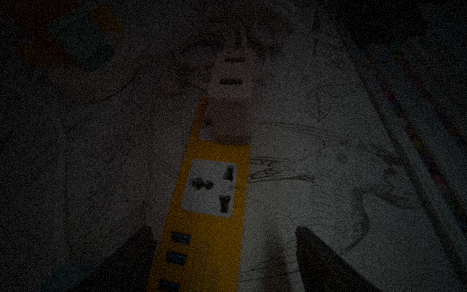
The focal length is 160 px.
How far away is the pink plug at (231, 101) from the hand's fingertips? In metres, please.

Roughly 0.08 m.

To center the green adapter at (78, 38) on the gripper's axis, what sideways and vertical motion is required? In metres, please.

0.15 m to the left and 0.10 m up, roughly.

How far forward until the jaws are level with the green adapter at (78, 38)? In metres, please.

Approx. 0.14 m.

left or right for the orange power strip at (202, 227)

Confirmed: left.

